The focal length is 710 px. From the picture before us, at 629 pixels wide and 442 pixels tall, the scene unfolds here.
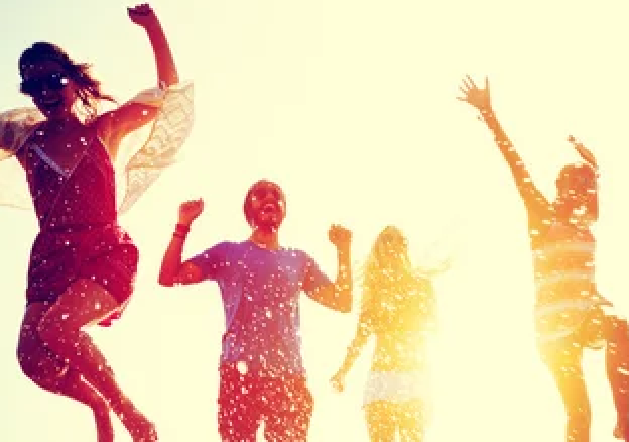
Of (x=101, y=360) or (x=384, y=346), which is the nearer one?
(x=101, y=360)

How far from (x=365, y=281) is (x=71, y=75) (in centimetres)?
265

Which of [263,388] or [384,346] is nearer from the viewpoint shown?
[263,388]

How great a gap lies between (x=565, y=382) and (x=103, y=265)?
3.15 metres

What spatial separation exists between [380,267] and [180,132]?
74.6 inches

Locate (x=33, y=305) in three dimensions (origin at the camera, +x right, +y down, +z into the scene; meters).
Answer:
(-1.68, 0.53, 4.50)

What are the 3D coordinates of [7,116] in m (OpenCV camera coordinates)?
(-1.99, -0.66, 5.02)

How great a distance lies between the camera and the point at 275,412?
15.7 ft

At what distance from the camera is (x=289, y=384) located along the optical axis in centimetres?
484

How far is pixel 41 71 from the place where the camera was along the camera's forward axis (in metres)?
4.85

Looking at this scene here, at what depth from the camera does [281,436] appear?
4.82m

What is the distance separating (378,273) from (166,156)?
1900 millimetres

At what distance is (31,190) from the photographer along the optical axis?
4794 millimetres

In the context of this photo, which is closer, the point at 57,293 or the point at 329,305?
the point at 57,293

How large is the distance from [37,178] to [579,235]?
3677 mm

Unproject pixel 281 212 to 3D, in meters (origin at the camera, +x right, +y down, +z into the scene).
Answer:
(-0.24, -0.05, 5.40)

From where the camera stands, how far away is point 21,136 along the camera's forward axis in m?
4.90

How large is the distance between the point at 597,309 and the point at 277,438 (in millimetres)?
2432

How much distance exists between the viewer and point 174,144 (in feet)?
17.5

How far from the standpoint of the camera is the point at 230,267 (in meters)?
5.14

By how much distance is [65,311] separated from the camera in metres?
4.29
